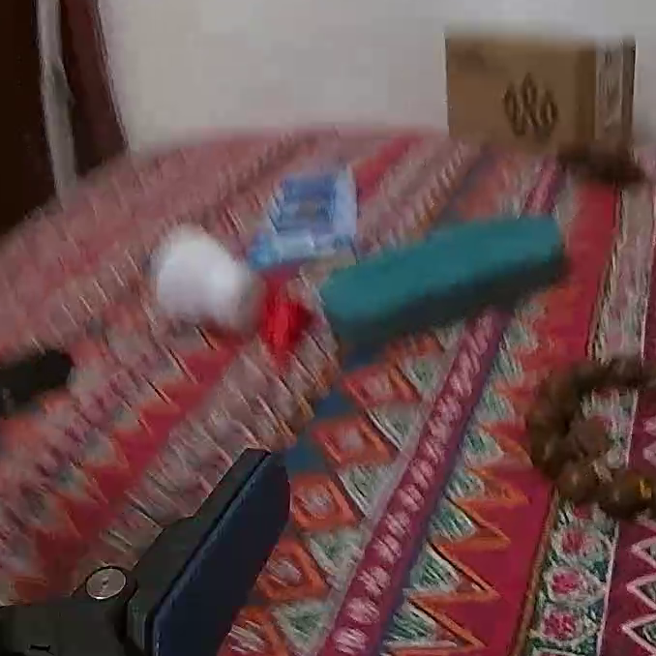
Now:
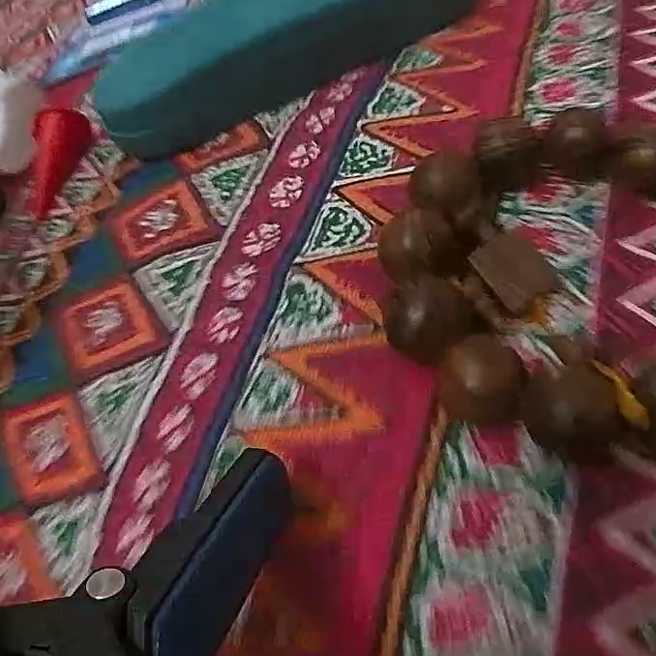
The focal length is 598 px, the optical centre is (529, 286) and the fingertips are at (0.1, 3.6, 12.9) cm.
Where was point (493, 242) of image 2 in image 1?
[580, 421]
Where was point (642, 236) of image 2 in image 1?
[654, 421]
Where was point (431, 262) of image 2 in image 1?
[553, 428]
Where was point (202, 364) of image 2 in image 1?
[424, 467]
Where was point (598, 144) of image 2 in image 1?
[635, 374]
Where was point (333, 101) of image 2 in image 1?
[482, 330]
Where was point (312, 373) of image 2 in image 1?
[490, 476]
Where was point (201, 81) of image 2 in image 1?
[407, 309]
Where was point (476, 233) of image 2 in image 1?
[572, 417]
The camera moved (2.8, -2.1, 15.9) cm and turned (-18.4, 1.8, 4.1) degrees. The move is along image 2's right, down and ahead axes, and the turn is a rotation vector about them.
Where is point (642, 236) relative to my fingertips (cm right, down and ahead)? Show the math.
In image 1: (654, 421)
Lens distortion: too large to triangulate
Estimated depth ≈ 16.1 cm
Right of the camera = (x − centre x) × depth / focal length = (642 − 529) × 16.1 / 598 = 3.0 cm
Down from the camera = (y − centre y) × depth / focal length = (236 − 286) × 16.1 / 598 = -1.3 cm
From the fingertips = (right, down, depth) − fingertips = (3.0, -1.3, 16.1) − (0.1, 3.6, 12.9) = (2.9, -4.9, 3.2) cm
If I closed now, would that point be between the fingertips? no
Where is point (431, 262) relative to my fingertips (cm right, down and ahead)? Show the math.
In image 1: (553, 428)
Lens distortion: small
With the camera's turn undone = (553, 428) rotated by (18.4, -1.8, -4.1) degrees = (537, 232)
Parallax in x = 537 − 431 = 106 px
Pixels from centre = 537 − 529 = 8 px
Depth = (focal length × move right − pixels from centre × move ahead) / parallax = (598 × 2.8 − 8 × 15.9) / 106 = (1674.4 − 127.2) / 106 = 1547.2 / 106 = 14.6 cm
Right of the camera = (x − centre x) × depth / focal length = (431 − 529) × 14.6 / 598 = -2.4 cm
Down from the camera = (y − centre y) × depth / focal length = (262 − 286) × 14.6 / 598 = -0.6 cm
From the fingertips = (right, down, depth) − fingertips = (-2.4, -0.6, 14.6) − (0.1, 3.6, 12.9) = (-2.5, -4.2, 1.7) cm
If I closed now, would that point be between the fingertips? no
